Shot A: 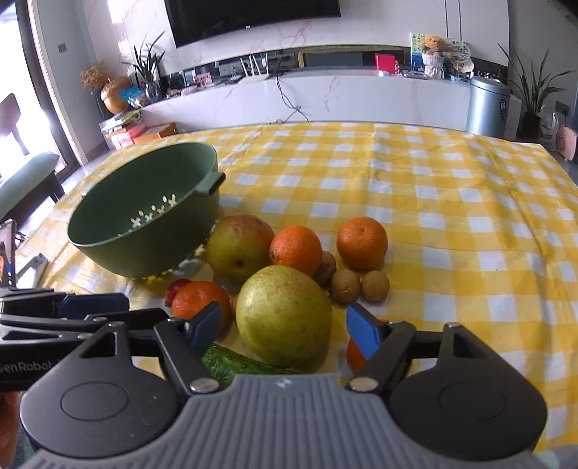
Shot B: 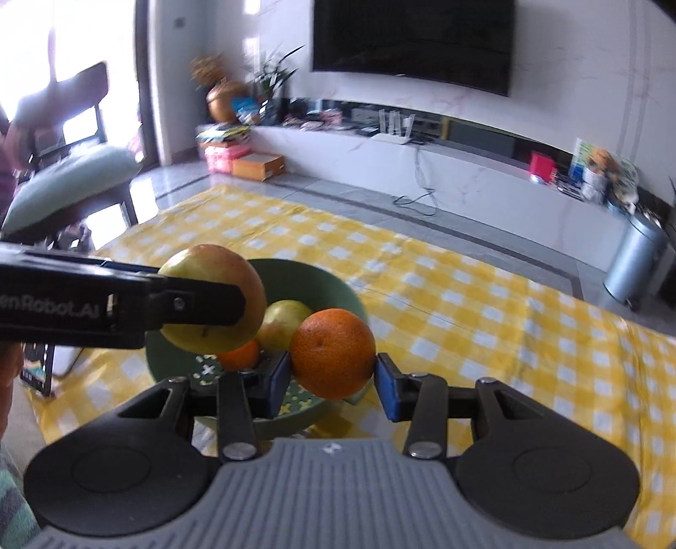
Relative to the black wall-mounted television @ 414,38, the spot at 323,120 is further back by 26.2 in.
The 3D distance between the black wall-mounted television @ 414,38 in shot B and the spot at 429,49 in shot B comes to 4.2 in.
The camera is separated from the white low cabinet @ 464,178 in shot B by 58.2 in.
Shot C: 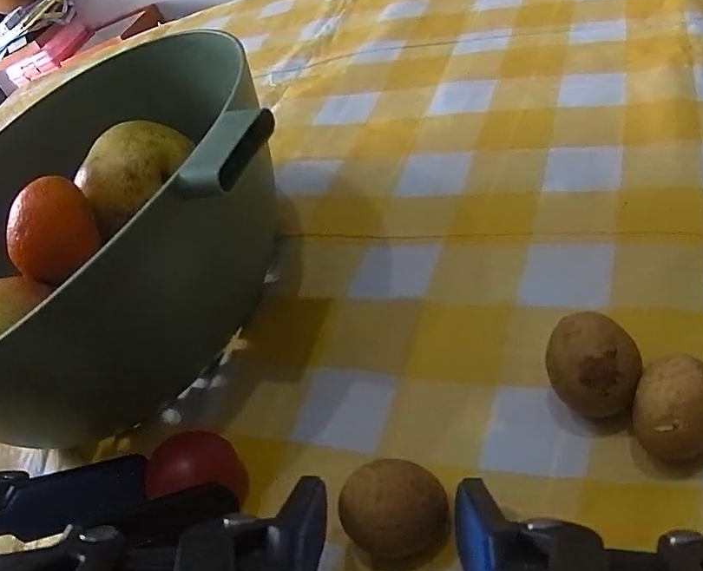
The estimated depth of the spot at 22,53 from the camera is 76.4 in.
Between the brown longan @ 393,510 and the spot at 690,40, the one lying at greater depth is the spot at 690,40.
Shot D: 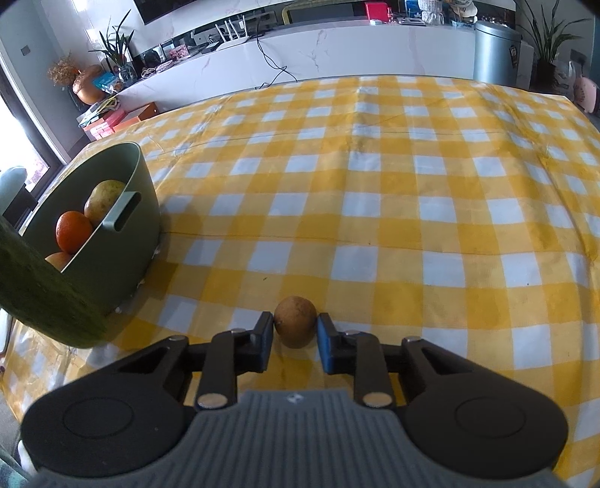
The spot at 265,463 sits 1.5 in from the camera.
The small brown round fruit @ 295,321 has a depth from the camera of 5.5 in.
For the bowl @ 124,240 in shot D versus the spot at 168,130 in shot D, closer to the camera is the bowl @ 124,240 in shot D.
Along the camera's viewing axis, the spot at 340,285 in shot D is 7.3 in out.
